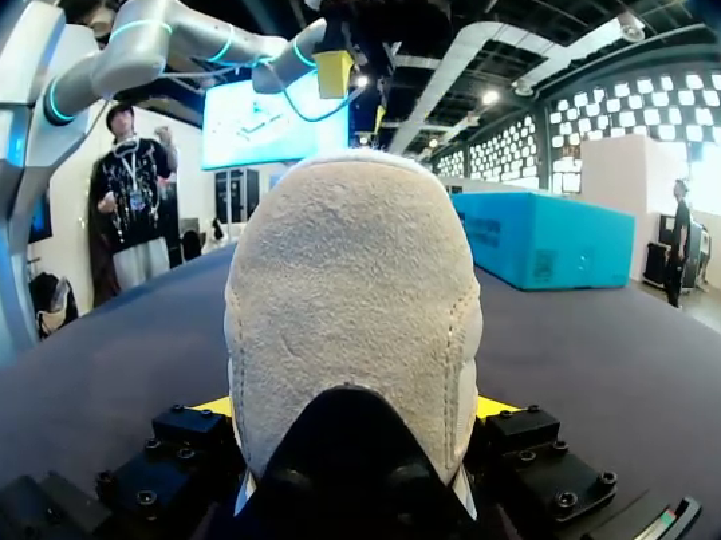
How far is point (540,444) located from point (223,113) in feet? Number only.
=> 7.1
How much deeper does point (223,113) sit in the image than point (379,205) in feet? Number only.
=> 5.0
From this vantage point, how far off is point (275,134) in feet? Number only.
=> 5.4
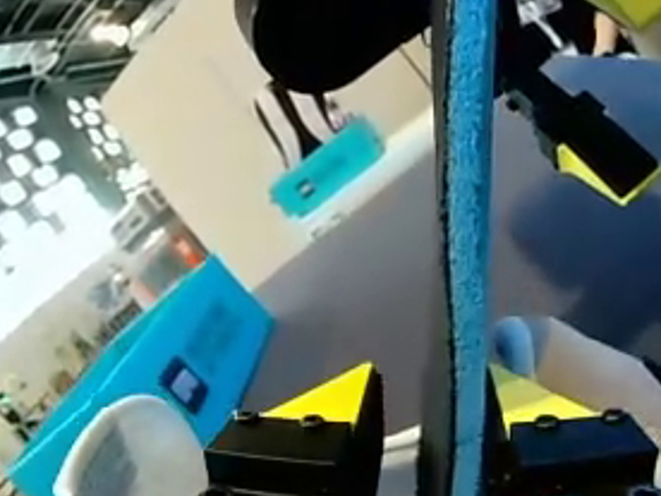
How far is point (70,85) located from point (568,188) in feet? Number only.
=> 24.8
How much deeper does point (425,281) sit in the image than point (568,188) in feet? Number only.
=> 0.3
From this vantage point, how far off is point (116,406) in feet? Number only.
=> 0.5
